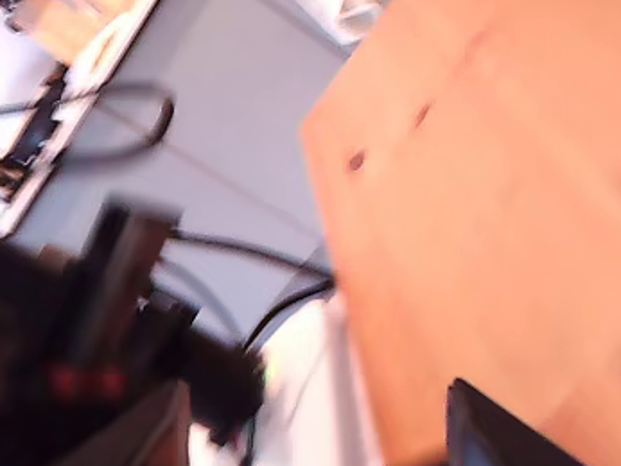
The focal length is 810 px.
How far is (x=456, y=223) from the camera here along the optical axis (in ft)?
1.649

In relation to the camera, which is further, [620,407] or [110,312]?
[620,407]

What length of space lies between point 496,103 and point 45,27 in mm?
3121

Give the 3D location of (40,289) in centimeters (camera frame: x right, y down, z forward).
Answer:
(-16.1, 3.4, 48.4)

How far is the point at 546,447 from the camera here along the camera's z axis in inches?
4.17

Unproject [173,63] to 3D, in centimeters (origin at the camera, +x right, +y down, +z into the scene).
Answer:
(-48.4, -59.8, 286.1)

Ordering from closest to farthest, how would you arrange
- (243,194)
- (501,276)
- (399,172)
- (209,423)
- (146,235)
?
(146,235), (501,276), (209,423), (399,172), (243,194)

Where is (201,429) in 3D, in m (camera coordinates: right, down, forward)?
(-0.076, 0.137, 0.567)

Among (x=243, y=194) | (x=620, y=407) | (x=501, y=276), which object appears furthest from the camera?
(x=243, y=194)

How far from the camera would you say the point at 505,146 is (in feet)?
1.650

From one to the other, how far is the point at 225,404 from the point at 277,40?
2.414 m

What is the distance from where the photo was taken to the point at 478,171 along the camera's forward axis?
1.691 feet

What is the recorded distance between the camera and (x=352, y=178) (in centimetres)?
70.1

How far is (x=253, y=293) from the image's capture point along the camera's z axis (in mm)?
2744

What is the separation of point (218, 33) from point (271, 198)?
63.5 centimetres

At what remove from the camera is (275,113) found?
2.925m

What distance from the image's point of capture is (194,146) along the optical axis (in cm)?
297.4

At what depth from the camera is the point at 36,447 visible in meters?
0.184

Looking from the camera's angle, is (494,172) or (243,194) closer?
(494,172)

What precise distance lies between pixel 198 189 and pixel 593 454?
2786 mm

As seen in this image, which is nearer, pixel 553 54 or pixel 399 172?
pixel 553 54

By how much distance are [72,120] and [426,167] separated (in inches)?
102.98

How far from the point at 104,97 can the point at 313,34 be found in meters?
0.777
